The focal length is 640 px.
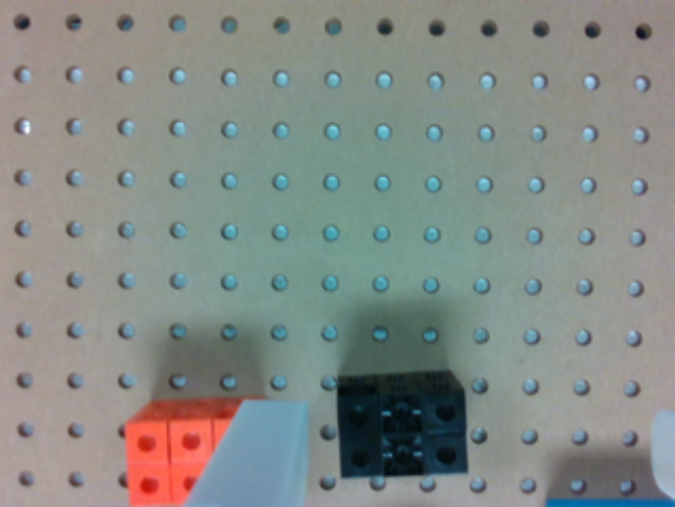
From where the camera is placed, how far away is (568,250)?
31.6 centimetres

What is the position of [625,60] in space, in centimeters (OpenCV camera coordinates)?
(13.7, -9.2, 31.4)

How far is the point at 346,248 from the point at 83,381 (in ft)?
0.477

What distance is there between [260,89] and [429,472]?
193 mm

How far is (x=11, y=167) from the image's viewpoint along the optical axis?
318 millimetres

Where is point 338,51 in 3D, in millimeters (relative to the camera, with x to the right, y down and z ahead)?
(0, -97, 314)

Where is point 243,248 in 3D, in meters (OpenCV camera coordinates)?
(-0.047, -0.002, 0.318)

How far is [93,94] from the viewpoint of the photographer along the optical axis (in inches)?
12.44

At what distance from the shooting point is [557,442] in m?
0.319

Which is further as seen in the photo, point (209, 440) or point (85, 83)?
point (85, 83)

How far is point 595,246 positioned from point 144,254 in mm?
220

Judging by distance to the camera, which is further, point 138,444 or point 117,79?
point 117,79

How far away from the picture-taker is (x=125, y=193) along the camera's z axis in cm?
31.8

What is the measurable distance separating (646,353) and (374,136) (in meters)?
0.169

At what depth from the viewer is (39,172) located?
318 millimetres

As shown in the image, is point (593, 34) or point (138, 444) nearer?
point (138, 444)

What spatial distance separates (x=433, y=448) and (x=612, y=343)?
0.351 feet

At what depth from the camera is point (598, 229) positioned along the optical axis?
31.6 cm

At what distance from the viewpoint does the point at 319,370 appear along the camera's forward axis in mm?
319

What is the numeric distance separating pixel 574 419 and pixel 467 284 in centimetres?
8.4

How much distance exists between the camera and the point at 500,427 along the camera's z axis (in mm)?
319
